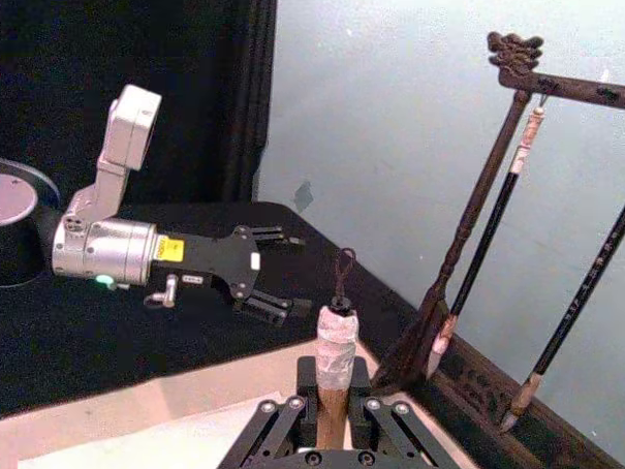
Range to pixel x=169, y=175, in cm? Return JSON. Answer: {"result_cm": 95.8}
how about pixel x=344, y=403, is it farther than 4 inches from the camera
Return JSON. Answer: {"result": true}
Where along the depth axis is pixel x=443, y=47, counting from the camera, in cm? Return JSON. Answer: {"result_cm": 55.4}
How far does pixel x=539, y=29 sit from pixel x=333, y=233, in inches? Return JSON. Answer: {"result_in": 18.4}
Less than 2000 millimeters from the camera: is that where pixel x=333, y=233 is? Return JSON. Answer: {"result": true}
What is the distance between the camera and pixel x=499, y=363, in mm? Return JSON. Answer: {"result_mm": 522}
